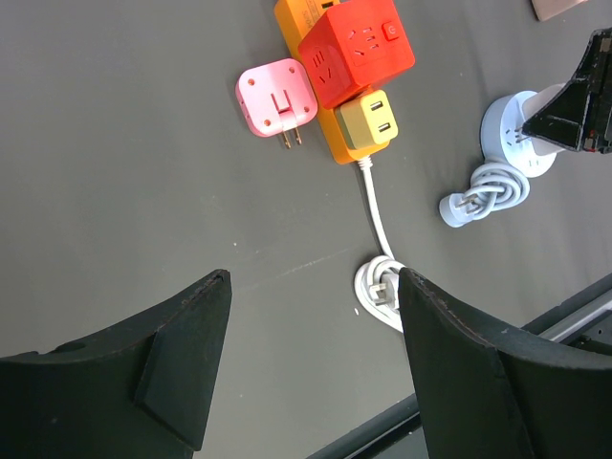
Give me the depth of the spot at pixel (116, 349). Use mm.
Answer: 72 mm.
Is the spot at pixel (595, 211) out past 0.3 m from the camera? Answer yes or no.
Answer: Yes.
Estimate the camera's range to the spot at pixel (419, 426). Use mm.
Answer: 419 mm.
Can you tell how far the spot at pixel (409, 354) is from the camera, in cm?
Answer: 13.0 cm.
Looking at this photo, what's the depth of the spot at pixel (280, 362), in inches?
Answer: 13.9 in.
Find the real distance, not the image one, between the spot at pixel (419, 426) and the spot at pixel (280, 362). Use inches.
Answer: 7.5 in.
